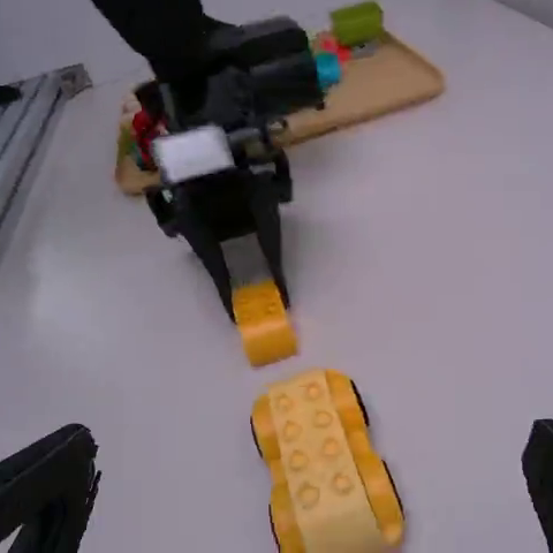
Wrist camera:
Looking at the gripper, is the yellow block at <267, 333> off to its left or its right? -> left
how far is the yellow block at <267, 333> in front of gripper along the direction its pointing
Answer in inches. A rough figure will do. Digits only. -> 7
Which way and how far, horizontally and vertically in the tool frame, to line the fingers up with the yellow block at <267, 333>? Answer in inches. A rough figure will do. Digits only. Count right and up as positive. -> -1, -3
